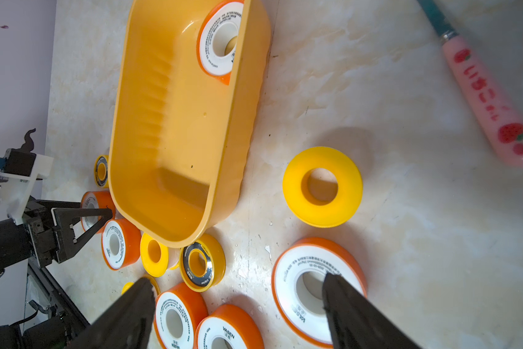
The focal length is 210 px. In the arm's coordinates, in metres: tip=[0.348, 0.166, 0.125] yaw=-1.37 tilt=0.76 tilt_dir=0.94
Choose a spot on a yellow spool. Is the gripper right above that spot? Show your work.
Yellow spool: at (323, 186)
Spot straight below the gripper: (299, 244)
Gap right in the picture ≈ 0.015 m
Gap up in the picture ≈ 0.045 m
Picture right, in the arm's axes = (cos(yaw), sin(yaw)) = (cos(-1.37), sin(-1.37)) = (0.199, -0.980)
Picture up, in the arm's axes = (-sin(yaw), cos(yaw)) = (0.980, 0.199)
Move = gap right × picture right + gap up × picture up = 0.015 × (0.199, -0.980) + 0.045 × (0.980, 0.199) = (0.047, -0.006) m
New position = tip + move = (0.348, 0.166) + (0.047, -0.006) = (0.395, 0.160) m
Distance to move = √(0.047² + (-0.006)²) = 0.047 m
Lined up (within 0.02 m)? 0.047 ≥ 0.02, so no
